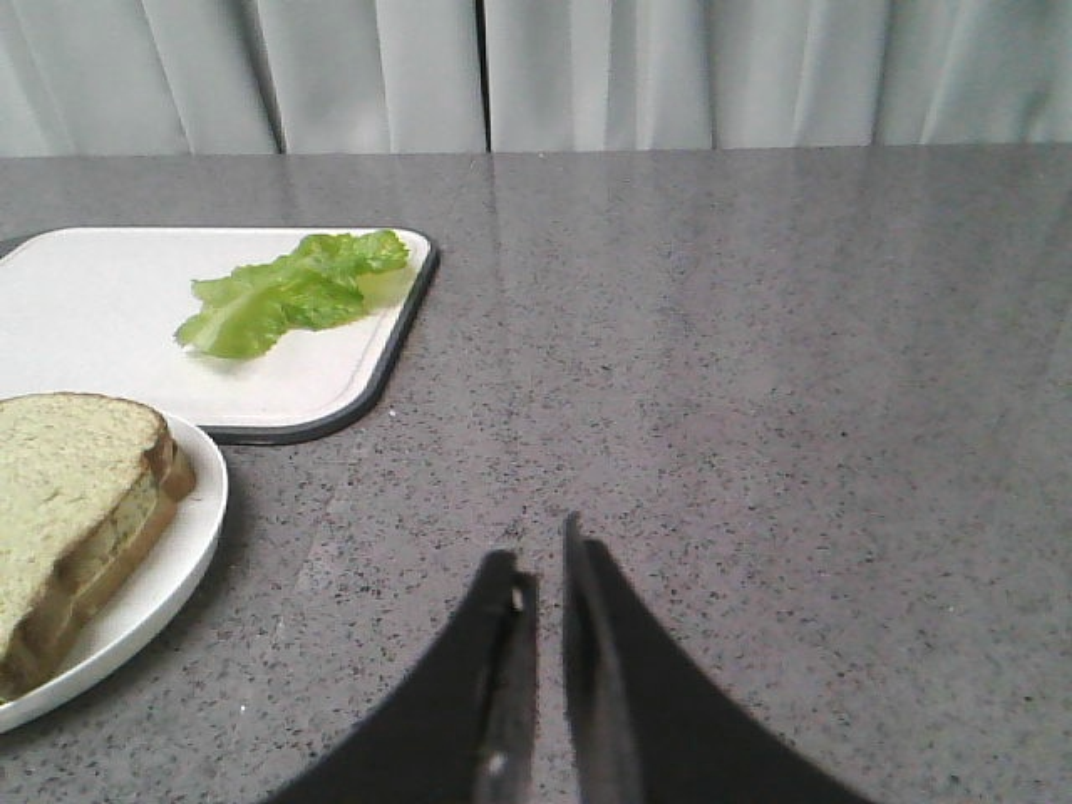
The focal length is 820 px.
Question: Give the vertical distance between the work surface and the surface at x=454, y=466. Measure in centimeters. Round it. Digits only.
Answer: 0

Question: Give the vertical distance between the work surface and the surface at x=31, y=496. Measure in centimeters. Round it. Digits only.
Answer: 4

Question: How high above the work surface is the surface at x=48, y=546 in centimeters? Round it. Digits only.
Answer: 4

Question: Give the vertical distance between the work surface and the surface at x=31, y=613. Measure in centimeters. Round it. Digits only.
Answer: 3

